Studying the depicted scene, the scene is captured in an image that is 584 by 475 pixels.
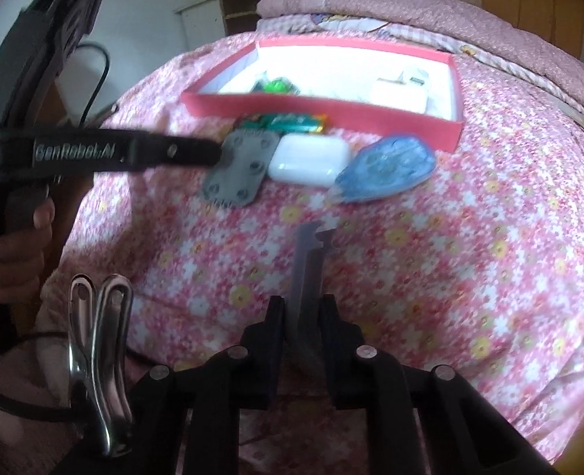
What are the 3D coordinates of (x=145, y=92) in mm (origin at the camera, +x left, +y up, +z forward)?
(261, 252, 346)

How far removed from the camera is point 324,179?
0.531 ft

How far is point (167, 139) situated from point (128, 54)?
5.089ft

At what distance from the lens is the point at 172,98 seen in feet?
0.997

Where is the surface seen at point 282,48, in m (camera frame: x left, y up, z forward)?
(0.017, 0.276, 0.304)

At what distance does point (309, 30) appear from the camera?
68.0 cm

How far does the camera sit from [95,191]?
0.232m

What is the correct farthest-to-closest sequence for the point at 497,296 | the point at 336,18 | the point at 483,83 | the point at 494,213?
1. the point at 336,18
2. the point at 483,83
3. the point at 494,213
4. the point at 497,296

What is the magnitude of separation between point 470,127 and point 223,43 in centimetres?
59.6

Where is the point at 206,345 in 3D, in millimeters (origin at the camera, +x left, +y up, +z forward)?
(47, -58, 125)

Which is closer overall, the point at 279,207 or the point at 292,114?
the point at 279,207

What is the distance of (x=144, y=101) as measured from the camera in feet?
1.062

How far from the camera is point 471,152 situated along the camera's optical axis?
171 millimetres

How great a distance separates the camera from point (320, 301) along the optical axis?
0.360ft

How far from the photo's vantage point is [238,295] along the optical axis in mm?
141

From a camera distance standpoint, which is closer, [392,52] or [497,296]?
[497,296]

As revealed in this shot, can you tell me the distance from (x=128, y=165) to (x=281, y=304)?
8.7cm

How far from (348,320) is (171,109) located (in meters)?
0.305

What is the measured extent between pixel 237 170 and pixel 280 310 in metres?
0.113

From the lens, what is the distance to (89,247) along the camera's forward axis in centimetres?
19.0

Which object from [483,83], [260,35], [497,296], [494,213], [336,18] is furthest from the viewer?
[336,18]

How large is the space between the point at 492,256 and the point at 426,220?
51 mm

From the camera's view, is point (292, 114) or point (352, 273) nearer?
point (352, 273)
